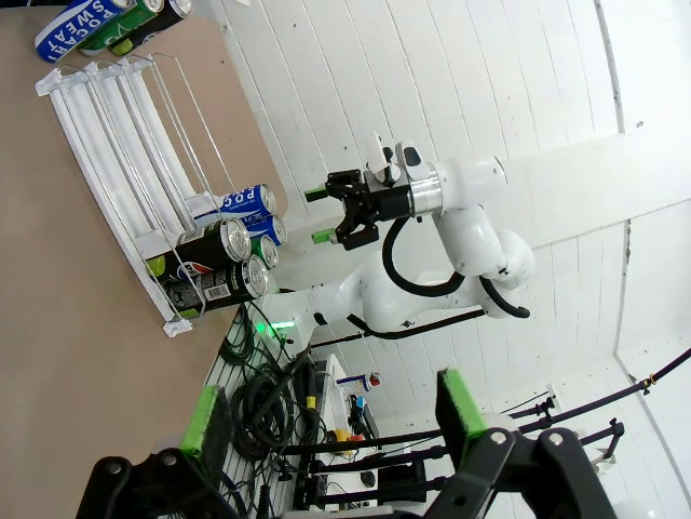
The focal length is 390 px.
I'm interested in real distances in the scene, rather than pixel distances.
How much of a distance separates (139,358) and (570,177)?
83.82 inches

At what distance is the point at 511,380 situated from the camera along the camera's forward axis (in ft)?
8.455

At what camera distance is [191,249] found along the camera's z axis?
1.451ft

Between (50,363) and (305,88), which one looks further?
(305,88)

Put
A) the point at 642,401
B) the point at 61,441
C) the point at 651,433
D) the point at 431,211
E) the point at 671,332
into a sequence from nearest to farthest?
the point at 61,441, the point at 431,211, the point at 651,433, the point at 642,401, the point at 671,332

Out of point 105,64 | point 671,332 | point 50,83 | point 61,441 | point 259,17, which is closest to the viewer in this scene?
point 61,441

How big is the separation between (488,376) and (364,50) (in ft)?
7.352

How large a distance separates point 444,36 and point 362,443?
1805 mm

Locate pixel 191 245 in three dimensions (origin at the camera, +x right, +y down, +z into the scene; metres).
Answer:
(-0.180, -0.020, 0.441)

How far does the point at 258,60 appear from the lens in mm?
1757

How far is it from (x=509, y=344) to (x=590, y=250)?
82.6cm

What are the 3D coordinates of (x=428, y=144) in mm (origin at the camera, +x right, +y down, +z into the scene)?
(435, -601, 1898)

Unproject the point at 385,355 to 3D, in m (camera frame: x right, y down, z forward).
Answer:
(0.288, 0.620, 2.552)

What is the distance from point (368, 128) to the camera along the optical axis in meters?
1.893

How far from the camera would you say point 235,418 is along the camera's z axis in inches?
31.39

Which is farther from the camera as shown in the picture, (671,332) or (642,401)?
(671,332)

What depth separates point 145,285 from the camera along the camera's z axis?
0.469 meters

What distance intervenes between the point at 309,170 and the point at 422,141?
0.610 metres

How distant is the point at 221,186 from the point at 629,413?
2755mm

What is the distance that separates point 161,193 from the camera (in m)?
0.539

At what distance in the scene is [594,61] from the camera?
159.3cm

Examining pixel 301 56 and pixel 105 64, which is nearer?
pixel 105 64

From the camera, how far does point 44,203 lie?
0.329m
